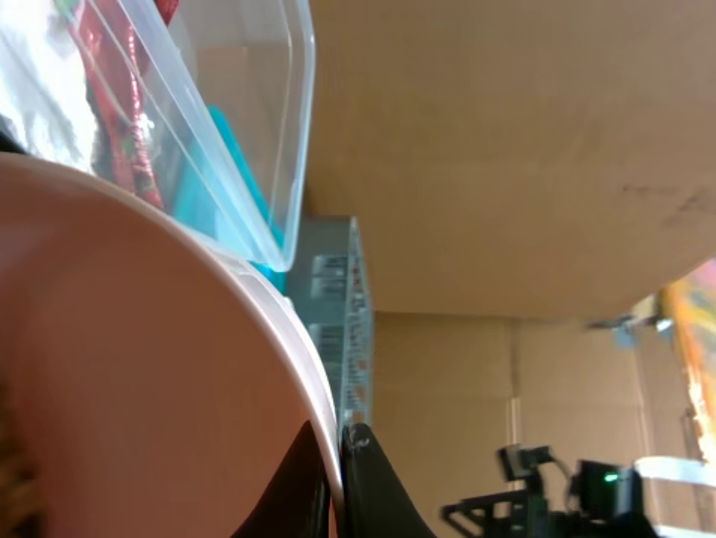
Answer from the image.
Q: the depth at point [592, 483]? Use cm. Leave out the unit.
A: 59.6
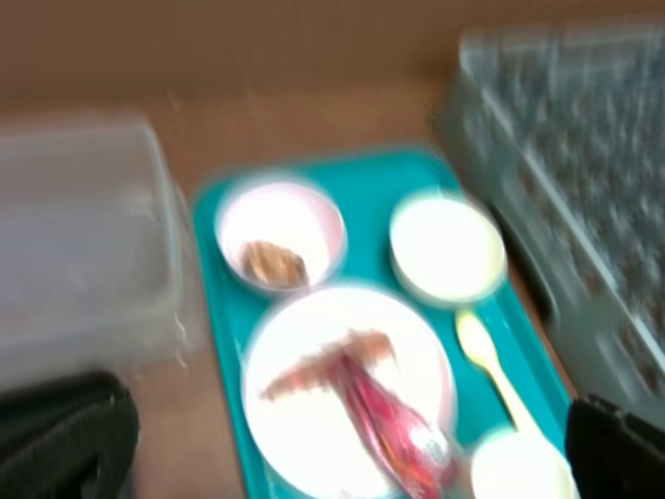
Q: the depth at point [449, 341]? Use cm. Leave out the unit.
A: 44.5
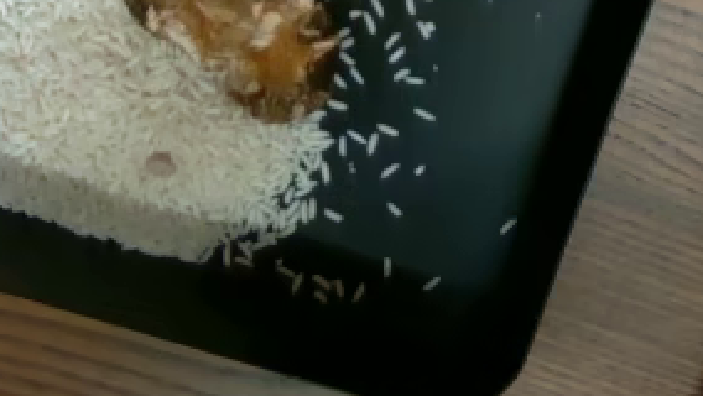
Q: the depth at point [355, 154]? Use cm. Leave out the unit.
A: 26.1
